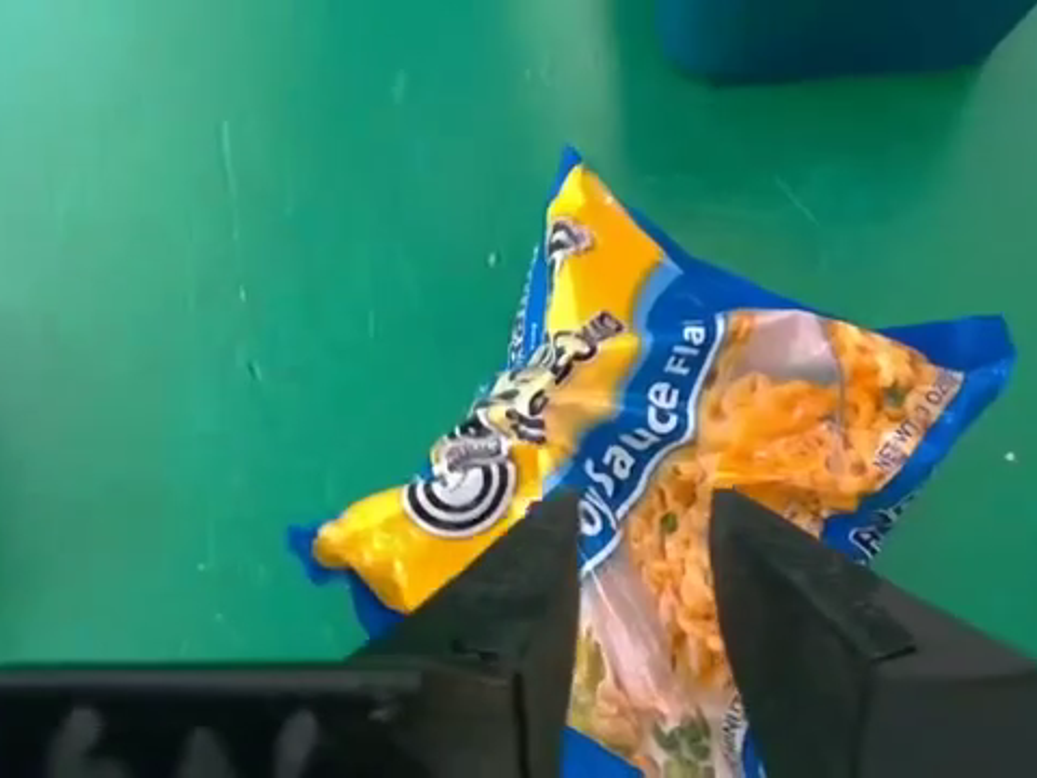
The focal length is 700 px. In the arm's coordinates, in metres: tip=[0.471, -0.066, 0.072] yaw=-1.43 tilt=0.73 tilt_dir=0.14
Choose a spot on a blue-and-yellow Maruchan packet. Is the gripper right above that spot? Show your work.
Blue-and-yellow Maruchan packet: at (599, 411)
Spot straight below the gripper: (635, 550)
Error right in the image ≈ -0.007 m
Error up in the image ≈ 0.028 m
Image right, in the arm's axes = (cos(yaw), sin(yaw)) = (cos(-1.43), sin(-1.43)) = (0.140, -0.990)
Image up, in the arm's axes = (-sin(yaw), cos(yaw)) = (0.990, 0.140)
Move = error right × image right + error up × image up = -0.007 × (0.140, -0.990) + 0.028 × (0.990, 0.140) = (0.027, 0.011) m
Target = tip + move = (0.471, -0.066) + (0.027, 0.011) = (0.498, -0.055) m
Length of the move = √(0.027² + 0.011²) = 0.029 m
Lined up (within 0.02 m)? 0.029 ≥ 0.02, so no
